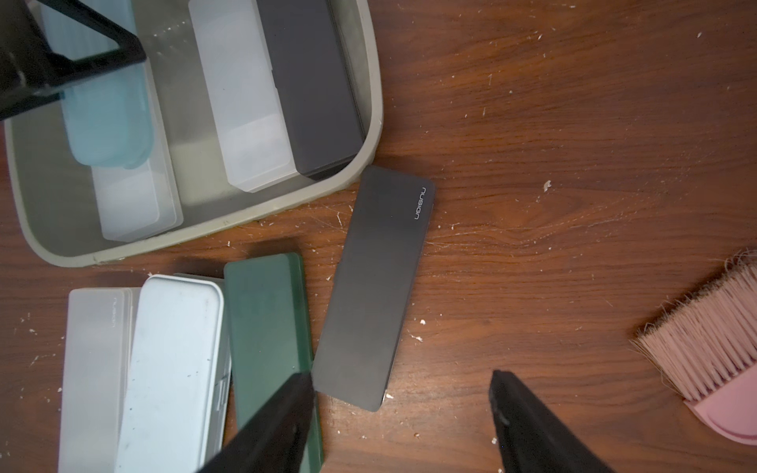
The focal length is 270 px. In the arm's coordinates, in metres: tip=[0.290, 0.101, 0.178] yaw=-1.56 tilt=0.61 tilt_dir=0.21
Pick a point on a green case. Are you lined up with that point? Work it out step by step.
Green case: pixel (266, 299)
Where the gripper would land, going straight down: (412, 318)
Error right in the picture ≈ -0.135 m
Error up in the picture ≈ 0.016 m
Picture right, in the arm's axes = (cos(yaw), sin(yaw)) = (cos(-1.56), sin(-1.56)) = (0.011, -1.000)
Picture up, in the arm's axes = (-sin(yaw), cos(yaw)) = (1.000, 0.011)
Move = error right · picture right + error up · picture up = -0.135 · (0.011, -1.000) + 0.016 · (1.000, 0.011) = (0.015, 0.135) m
Goal = tip + move = (0.290, 0.101) + (0.015, 0.135) = (0.305, 0.236) m
Distance to move = √(0.015² + 0.135²) = 0.136 m
Lined up (within 0.02 m)? 0.136 ≥ 0.02, so no
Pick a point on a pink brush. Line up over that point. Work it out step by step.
Pink brush: pixel (700, 342)
Where the gripper would land, going straight down: (412, 318)
Error right in the picture ≈ 0.234 m
Error up in the picture ≈ -0.011 m
Picture right, in the arm's axes = (cos(yaw), sin(yaw)) = (cos(-1.56), sin(-1.56)) = (0.011, -1.000)
Picture up, in the arm's axes = (-sin(yaw), cos(yaw)) = (1.000, 0.011)
Move = error right · picture right + error up · picture up = 0.234 · (0.011, -1.000) + (-0.011) · (1.000, 0.011) = (-0.008, -0.234) m
Goal = tip + move = (0.290, 0.101) + (-0.008, -0.234) = (0.282, -0.133) m
Distance to move = √((-0.008)² + (-0.234)²) = 0.234 m
Already lined up (within 0.02 m)? 0.234 ≥ 0.02, so no
